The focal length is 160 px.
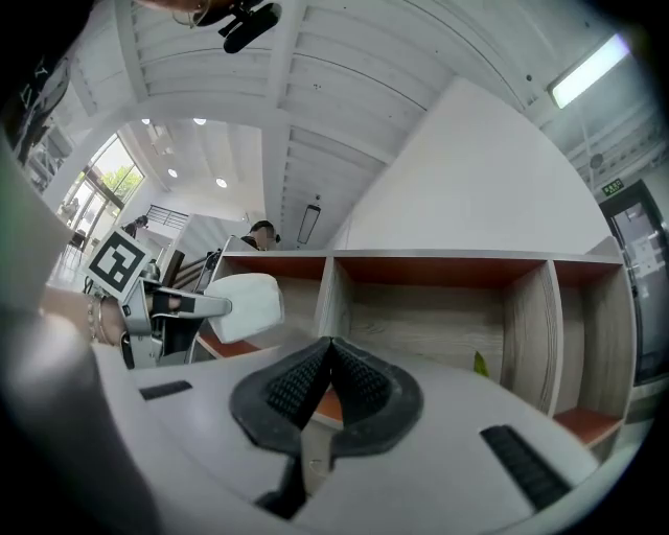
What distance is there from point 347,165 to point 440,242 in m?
1.57

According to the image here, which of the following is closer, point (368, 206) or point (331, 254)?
point (331, 254)

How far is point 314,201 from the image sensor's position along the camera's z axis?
244.0 centimetres

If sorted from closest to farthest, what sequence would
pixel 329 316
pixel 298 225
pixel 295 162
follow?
1. pixel 329 316
2. pixel 295 162
3. pixel 298 225

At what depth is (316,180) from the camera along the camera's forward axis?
2.04 m

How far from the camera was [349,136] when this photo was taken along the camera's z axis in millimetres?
1238

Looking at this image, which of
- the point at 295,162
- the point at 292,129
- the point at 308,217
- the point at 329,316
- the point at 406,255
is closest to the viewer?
the point at 406,255

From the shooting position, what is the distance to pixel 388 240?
1.18m

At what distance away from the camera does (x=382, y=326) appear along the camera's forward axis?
0.28 metres

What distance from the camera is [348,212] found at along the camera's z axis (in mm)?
2551

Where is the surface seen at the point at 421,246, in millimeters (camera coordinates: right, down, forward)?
(490, -95, 823)

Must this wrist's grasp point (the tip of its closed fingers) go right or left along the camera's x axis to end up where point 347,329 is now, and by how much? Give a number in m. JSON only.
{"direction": "right", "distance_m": 0.031}

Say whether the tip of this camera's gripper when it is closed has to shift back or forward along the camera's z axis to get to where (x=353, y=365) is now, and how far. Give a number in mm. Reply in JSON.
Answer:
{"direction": "back", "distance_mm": 25}

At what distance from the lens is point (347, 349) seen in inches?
3.56

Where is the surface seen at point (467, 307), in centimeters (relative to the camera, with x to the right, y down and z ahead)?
(24.1, 8.2, 23.2)

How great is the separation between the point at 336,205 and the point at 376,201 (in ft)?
3.24

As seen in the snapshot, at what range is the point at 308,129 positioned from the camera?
47.12 inches

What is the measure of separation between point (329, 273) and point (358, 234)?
5.678 feet

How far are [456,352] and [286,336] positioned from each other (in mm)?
350

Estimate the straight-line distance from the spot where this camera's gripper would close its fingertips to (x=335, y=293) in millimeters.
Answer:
124

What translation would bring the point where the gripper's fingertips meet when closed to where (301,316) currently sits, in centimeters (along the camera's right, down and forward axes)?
(-7.1, 7.1, 24.6)

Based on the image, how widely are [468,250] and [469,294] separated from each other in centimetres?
13.7

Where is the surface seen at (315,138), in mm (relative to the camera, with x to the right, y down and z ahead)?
(-219, -1378, 1474)

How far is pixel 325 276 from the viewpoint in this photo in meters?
0.22

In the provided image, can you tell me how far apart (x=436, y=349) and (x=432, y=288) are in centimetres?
11.2

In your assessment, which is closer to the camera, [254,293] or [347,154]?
[254,293]

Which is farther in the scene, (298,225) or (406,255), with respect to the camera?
(298,225)
